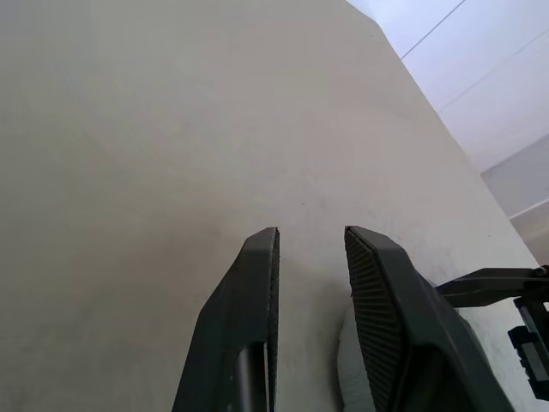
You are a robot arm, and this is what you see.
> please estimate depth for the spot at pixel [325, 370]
0.149 m.
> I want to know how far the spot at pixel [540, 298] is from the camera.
0.211 m.
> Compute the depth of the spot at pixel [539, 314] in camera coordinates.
0.200 m.
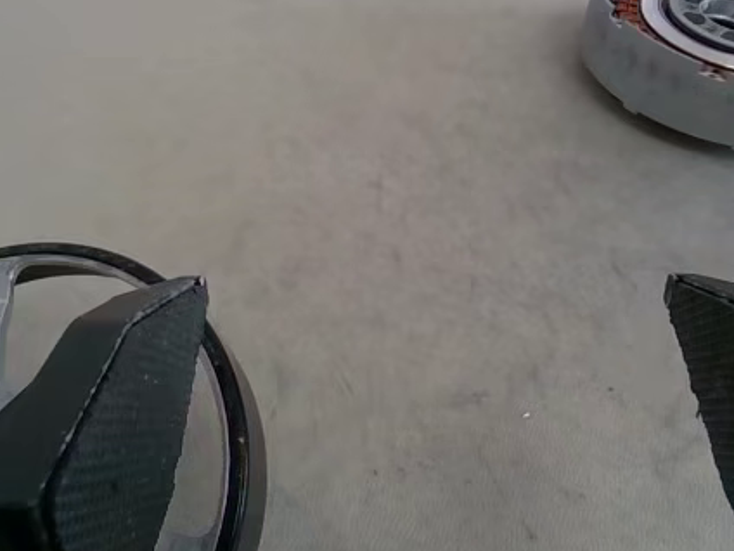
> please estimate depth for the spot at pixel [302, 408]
0.116 m.
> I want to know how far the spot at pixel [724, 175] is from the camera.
0.159 m.
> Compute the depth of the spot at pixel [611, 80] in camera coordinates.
0.171 m.
